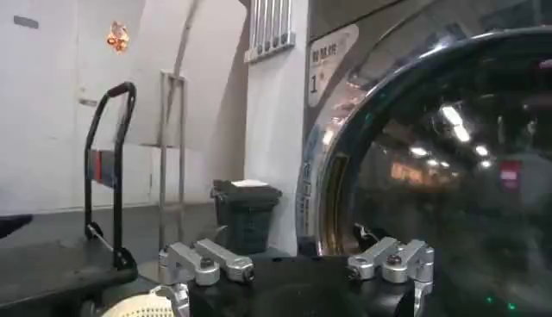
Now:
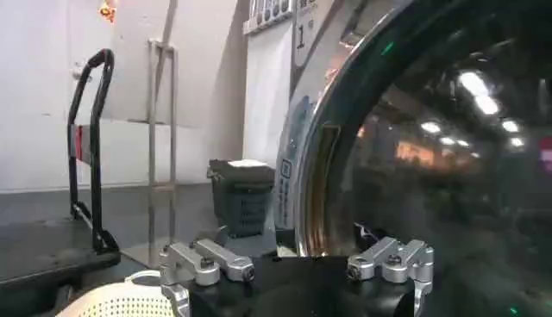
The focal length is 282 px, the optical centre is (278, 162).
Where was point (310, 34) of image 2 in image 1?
[322, 83]
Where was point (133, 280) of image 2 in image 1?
[156, 292]
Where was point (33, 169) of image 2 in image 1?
[37, 191]
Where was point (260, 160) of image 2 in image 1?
[261, 180]
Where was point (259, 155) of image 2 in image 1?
[260, 175]
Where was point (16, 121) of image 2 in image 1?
[24, 145]
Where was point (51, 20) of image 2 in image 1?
[61, 49]
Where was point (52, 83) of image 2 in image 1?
[59, 108]
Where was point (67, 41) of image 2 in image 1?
[76, 69]
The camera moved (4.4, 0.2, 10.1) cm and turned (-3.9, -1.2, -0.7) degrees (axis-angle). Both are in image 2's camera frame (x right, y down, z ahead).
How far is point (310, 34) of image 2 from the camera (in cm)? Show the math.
Match in image 1: (322, 83)
Lens distortion: small
Corrected for the turn = (322, 83) rotated by (3.9, 1.2, 0.7) degrees = (330, 62)
Disparity in y = 62 − 34 = 28 px
Pixels from centre = 62 − 162 = -100 px
Depth = (focal length × move down − pixels from centre × move ahead) / disparity = (282 × 0.2 − (-100) × 10.1) / 28 = (56.4 − (-1010)) / 28 = 1066.4 / 28 = 38.1 cm
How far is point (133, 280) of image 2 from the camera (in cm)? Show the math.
Match in image 1: (156, 292)
Lens distortion: small
Corrected for the turn = (156, 292) rotated by (3.9, 1.2, 0.7) degrees = (165, 267)
Disparity in x = 165 − 133 = 32 px
Pixels from centre = 165 − 278 = -113 px
Depth = (focal length × move right − pixels from centre × move ahead) / disparity = (282 × 4.4 − (-113) × 10.1) / 32 = (1240.8 − (-1141.3)) / 32 = 2382.1 / 32 = 74.4 cm
